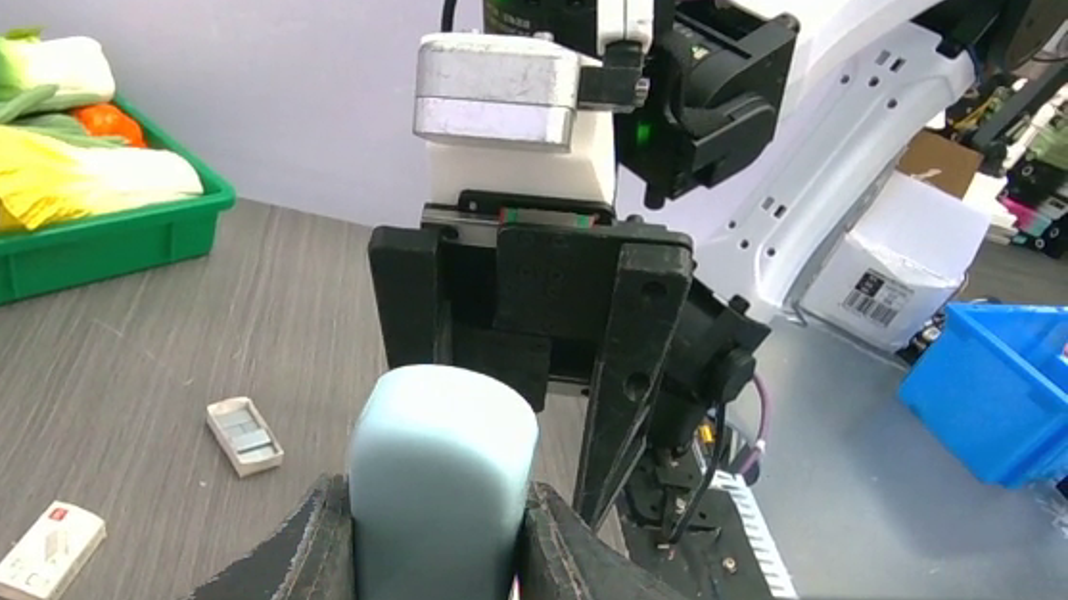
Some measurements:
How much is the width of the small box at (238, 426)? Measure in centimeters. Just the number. 3.4
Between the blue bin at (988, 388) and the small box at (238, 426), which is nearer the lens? small box
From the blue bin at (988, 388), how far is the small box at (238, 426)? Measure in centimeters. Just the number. 67.7
